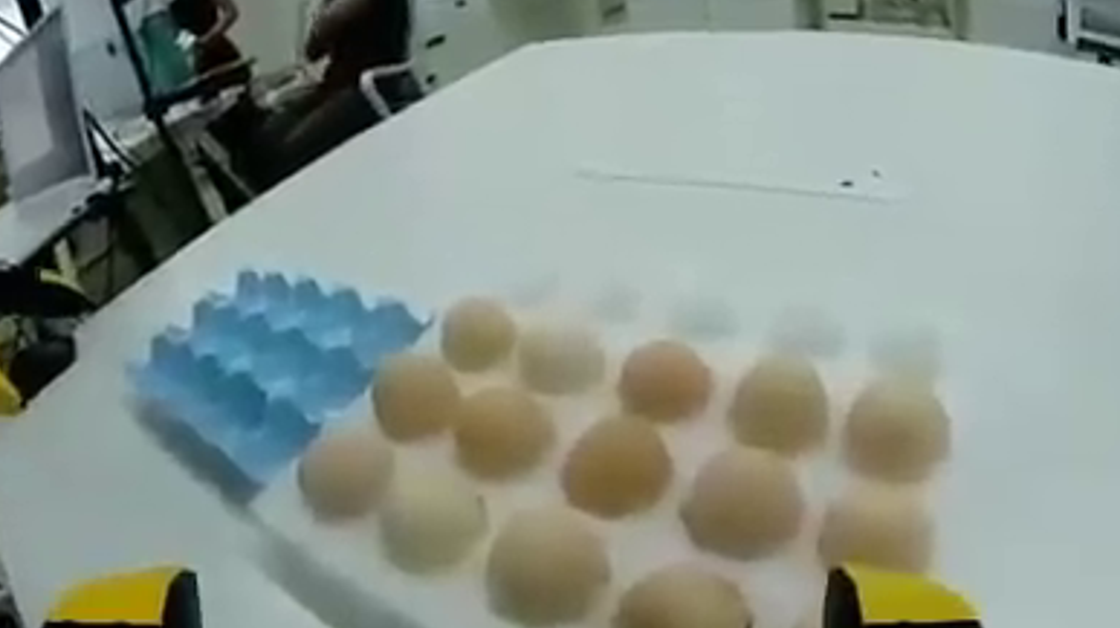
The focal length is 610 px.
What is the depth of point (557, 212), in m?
0.51
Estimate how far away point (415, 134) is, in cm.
82.7
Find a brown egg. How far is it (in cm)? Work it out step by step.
Position in the image: (620, 467)
Edge pixels: (562, 467), (672, 467)
Size in the image = 672 - 562 = 110 px
Real size: about 4.4 cm
Distance = focal length * real size / size in the image = 610 * 4.4 / 110 = 24.4 cm
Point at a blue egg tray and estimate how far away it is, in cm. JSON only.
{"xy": [279, 351], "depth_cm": 37.3}
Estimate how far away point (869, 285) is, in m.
0.33
